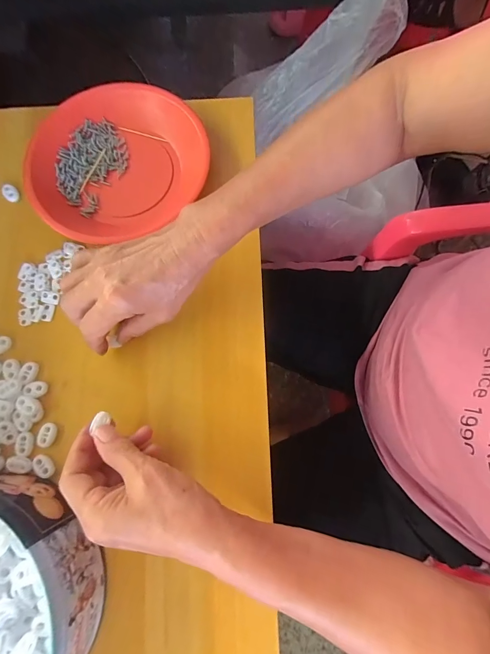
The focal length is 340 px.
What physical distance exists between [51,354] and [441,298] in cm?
37.6

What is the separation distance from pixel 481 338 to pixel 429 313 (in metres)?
0.063

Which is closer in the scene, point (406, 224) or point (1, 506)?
point (1, 506)

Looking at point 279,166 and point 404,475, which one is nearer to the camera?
point 279,166

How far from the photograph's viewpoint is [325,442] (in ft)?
1.617

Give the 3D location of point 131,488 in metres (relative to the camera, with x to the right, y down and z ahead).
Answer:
(-0.081, 0.116, 0.242)

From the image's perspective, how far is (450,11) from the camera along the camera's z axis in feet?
2.694

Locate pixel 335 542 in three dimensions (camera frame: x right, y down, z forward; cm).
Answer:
(7.5, 17.8, 27.9)

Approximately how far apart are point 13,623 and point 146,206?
0.367 meters

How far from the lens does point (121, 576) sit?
0.299 m

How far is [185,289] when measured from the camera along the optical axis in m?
0.285

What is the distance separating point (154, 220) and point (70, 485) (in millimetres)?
259

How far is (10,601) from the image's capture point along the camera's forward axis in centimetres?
22.7

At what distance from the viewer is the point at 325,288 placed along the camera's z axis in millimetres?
493

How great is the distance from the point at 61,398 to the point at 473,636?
375 millimetres

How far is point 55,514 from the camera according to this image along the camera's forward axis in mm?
273

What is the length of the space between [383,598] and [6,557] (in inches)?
10.54

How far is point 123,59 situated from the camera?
101.7 centimetres

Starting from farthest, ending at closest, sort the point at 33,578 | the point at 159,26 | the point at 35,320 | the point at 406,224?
1. the point at 159,26
2. the point at 406,224
3. the point at 35,320
4. the point at 33,578

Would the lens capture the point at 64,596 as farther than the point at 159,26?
No

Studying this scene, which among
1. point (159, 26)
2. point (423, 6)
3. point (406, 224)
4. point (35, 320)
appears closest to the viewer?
point (35, 320)

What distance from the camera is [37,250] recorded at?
36.4cm

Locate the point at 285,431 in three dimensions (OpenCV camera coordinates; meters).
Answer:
(0.092, 0.236, 0.767)
